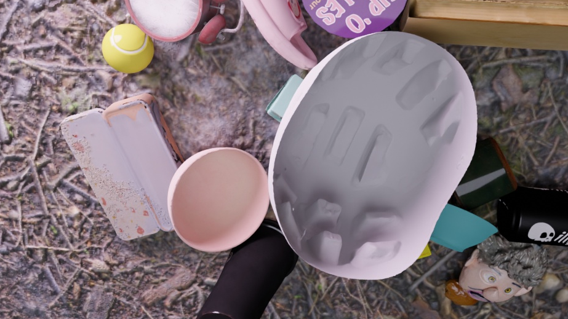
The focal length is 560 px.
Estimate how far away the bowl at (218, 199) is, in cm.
81.5
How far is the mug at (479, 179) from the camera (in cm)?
79.9
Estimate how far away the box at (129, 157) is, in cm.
84.6
